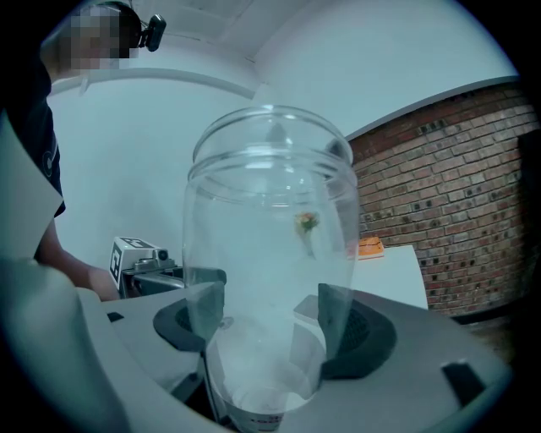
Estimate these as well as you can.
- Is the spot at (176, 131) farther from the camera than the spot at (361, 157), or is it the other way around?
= spot at (361, 157)
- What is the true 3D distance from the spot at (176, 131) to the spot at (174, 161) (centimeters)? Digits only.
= 18.3
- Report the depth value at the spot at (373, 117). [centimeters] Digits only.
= 46.5
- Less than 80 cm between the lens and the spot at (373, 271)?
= yes
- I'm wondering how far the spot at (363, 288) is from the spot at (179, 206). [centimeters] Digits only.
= 72.3
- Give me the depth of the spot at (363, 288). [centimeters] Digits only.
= 31.2
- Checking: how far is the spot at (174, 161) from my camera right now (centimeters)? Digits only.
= 46.2
